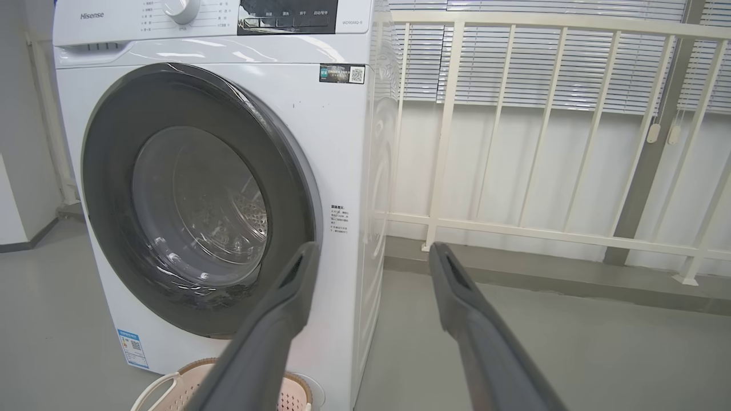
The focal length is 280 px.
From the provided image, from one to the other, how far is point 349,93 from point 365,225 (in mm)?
217

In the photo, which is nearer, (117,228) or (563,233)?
(117,228)

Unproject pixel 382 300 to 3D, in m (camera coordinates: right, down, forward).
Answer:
(0.076, 0.350, 1.017)

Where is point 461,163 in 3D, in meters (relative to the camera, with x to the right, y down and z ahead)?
(0.455, -0.183, 1.277)

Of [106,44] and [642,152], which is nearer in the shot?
[106,44]

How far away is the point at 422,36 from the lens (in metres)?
1.129

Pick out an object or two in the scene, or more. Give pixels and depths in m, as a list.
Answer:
- door (108, 189): 0.521 m
- basket (168, 385): 0.525 m
- white railing (514, 228): 1.229 m

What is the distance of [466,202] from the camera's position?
1317mm

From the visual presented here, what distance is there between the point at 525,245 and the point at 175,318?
143.1 cm

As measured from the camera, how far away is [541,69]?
3.578 ft

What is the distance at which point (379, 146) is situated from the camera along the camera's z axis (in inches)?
21.26

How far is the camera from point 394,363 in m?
0.754

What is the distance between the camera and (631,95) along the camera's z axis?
1.030 m

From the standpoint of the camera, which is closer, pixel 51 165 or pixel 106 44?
pixel 106 44

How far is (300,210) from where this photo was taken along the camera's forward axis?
16.42 inches

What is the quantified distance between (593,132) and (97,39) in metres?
1.536

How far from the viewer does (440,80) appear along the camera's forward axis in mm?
1159

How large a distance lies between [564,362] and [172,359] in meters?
1.038
